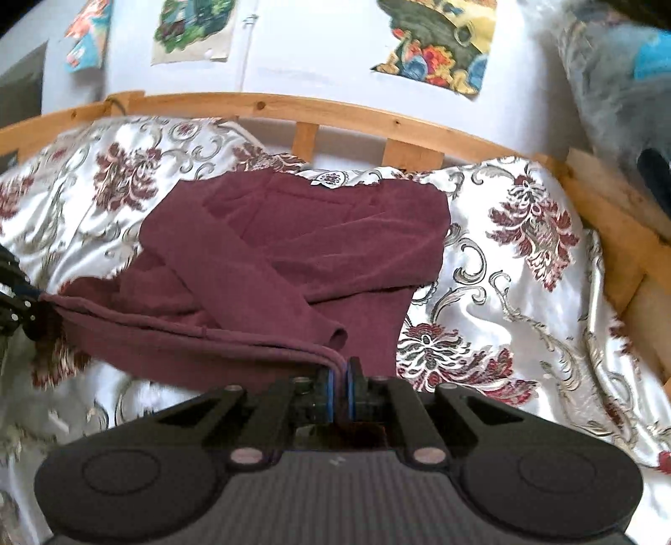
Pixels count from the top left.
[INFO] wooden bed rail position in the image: [293, 109]
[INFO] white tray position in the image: No white tray in view
